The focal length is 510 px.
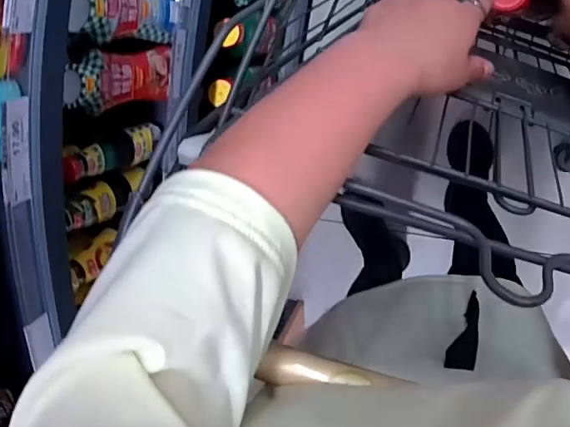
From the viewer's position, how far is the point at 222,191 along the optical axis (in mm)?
214

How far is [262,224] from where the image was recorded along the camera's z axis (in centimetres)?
21.8

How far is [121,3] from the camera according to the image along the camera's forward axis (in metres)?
0.573

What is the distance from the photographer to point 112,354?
0.564 feet

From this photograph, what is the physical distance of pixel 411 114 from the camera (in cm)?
114.8

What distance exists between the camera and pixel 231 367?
205mm
